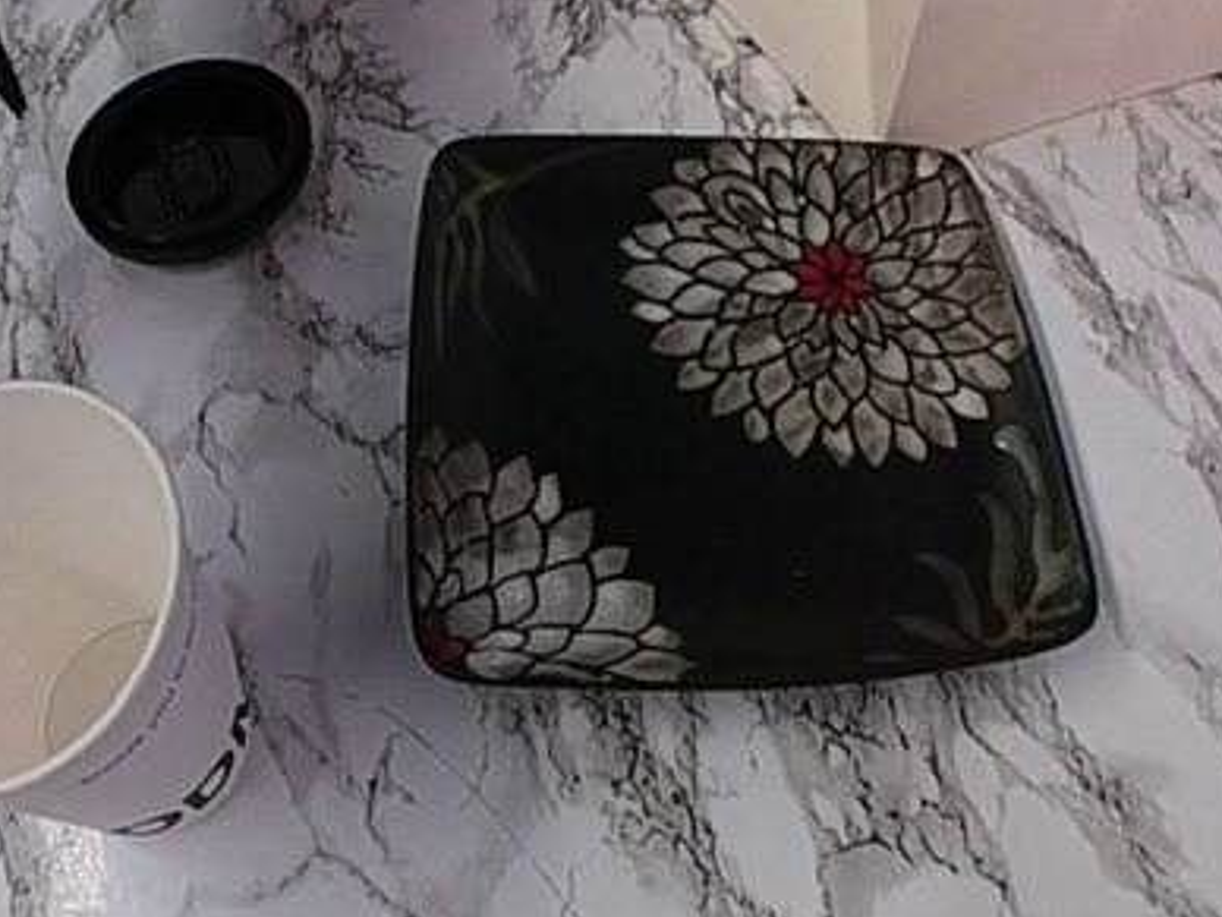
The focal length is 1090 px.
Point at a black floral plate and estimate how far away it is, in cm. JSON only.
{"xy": [732, 430], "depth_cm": 32.7}
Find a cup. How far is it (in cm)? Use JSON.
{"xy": [11, 647], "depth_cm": 25.0}
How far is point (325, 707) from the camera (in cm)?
28.4
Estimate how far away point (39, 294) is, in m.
0.334
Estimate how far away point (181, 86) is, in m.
0.352
